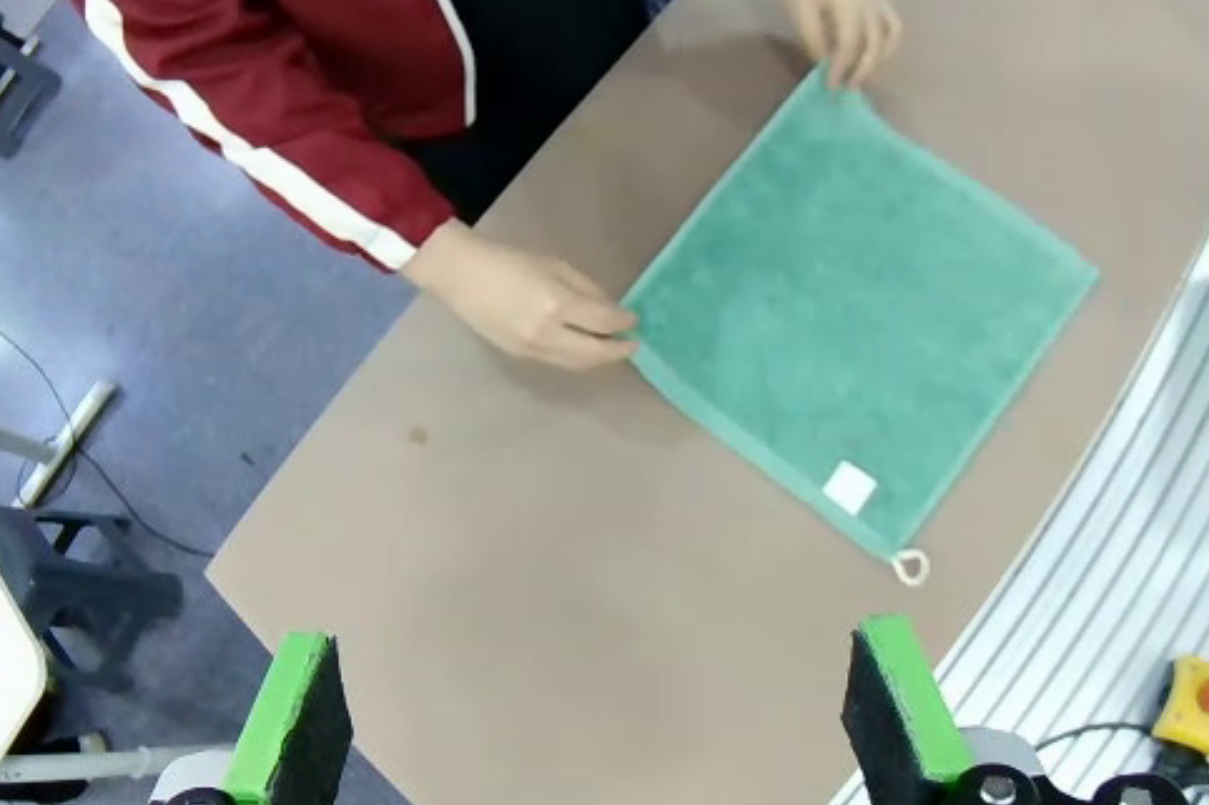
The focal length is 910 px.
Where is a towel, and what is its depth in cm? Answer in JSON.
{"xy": [861, 307], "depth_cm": 75.6}
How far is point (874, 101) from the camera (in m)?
0.84
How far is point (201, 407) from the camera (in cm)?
202.0
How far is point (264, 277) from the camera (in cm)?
207.4
